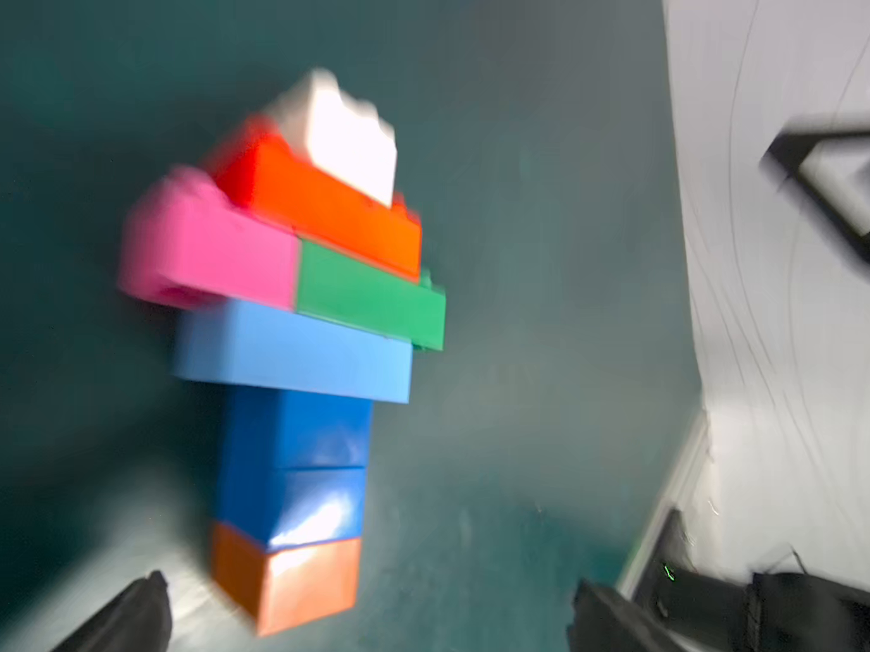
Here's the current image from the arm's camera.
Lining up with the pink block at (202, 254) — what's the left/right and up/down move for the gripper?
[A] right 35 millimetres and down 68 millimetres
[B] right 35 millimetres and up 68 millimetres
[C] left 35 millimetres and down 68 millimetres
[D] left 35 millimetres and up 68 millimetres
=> [D] left 35 millimetres and up 68 millimetres
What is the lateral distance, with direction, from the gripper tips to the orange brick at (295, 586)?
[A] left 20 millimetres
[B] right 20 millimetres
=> [A] left 20 millimetres
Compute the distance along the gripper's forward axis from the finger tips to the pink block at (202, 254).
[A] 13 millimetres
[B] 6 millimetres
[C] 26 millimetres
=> [C] 26 millimetres
